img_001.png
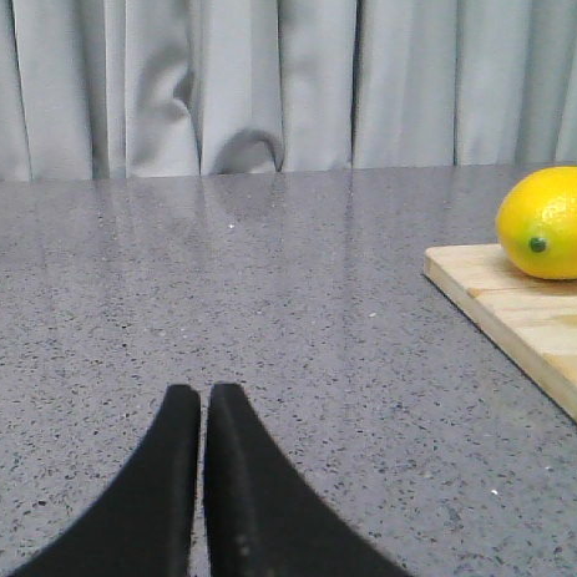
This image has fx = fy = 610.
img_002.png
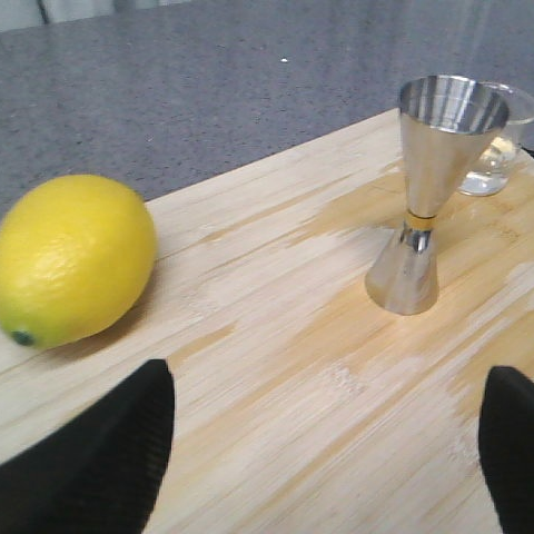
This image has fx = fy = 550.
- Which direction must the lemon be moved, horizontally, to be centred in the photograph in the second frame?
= right
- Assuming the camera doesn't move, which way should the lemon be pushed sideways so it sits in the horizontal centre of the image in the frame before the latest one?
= left
